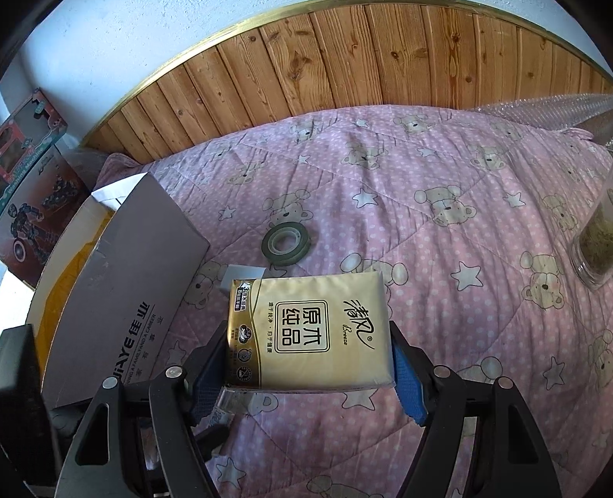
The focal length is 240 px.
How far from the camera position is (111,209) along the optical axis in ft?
0.907

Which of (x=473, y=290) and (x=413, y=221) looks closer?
(x=473, y=290)

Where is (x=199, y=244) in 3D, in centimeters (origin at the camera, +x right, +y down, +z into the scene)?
(-12.5, -0.7, 25.9)

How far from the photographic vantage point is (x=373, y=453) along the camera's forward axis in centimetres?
11.3

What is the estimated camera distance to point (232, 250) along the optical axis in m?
0.259

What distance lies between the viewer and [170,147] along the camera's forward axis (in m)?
0.542

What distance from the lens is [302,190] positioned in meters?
0.285

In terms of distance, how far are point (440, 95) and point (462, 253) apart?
33.3 centimetres

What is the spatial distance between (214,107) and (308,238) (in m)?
0.418

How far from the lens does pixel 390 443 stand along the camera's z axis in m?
0.115

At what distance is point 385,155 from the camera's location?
28.5 cm

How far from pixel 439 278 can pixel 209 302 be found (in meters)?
0.217

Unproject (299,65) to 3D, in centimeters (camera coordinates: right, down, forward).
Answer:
(-1.3, -33.1, 33.9)

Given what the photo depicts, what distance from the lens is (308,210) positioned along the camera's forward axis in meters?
0.261

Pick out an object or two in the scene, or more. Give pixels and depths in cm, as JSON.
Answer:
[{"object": "tissue pack", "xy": [308, 327], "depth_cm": 9.6}]

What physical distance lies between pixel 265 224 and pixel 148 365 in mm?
206

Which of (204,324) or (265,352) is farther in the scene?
(204,324)

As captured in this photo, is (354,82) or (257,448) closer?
(257,448)
